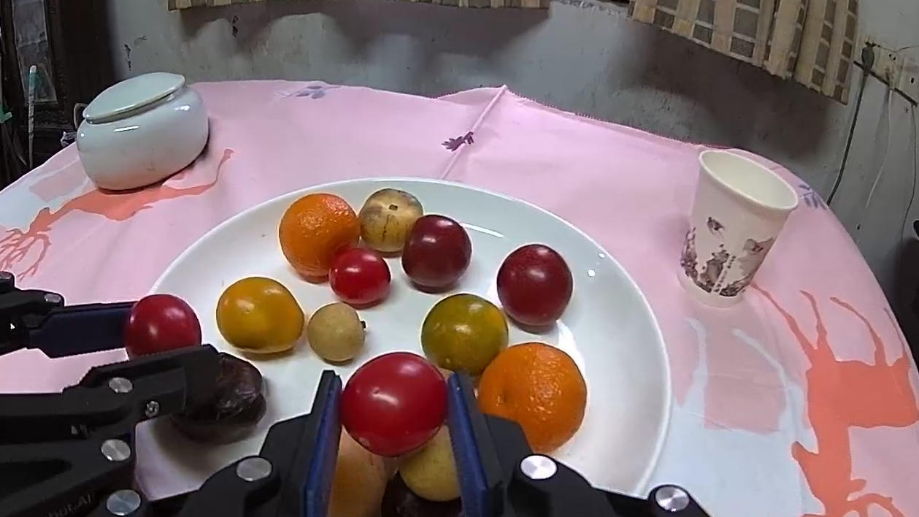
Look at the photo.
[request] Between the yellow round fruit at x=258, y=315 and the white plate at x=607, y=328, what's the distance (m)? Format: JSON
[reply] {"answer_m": 0.171}
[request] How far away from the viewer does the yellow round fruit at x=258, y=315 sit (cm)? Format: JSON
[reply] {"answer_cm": 19.7}
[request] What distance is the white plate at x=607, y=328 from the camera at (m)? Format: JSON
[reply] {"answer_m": 0.211}
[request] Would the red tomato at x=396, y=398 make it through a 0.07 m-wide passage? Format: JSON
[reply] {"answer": true}
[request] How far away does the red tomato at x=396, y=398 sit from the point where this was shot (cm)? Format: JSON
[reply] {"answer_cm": 11.0}
